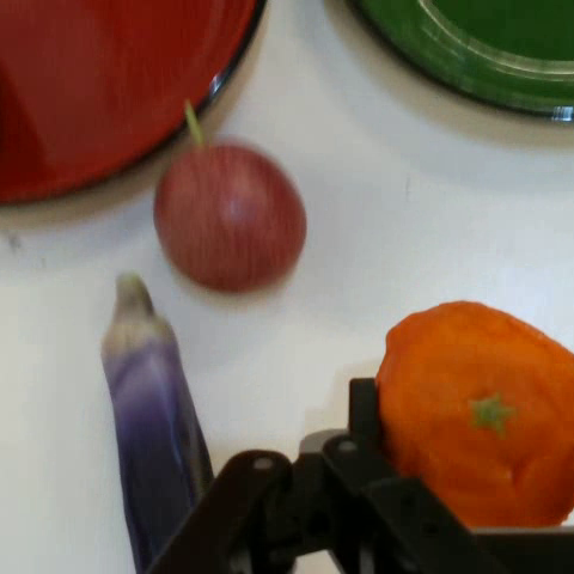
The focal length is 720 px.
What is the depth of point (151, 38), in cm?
34.7
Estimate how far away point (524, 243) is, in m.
0.324
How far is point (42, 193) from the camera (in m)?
0.309
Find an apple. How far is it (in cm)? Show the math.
Position in the image: (231, 214)
Edges: (154, 216), (305, 216)
Apparent size = 305 - 154 = 151 px
Actual size: about 6.1 cm
Depth = focal length * actual size / apparent size = 720 * 6.1 / 151 = 29.1 cm
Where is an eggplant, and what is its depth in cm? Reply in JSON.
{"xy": [153, 417], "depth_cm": 28.5}
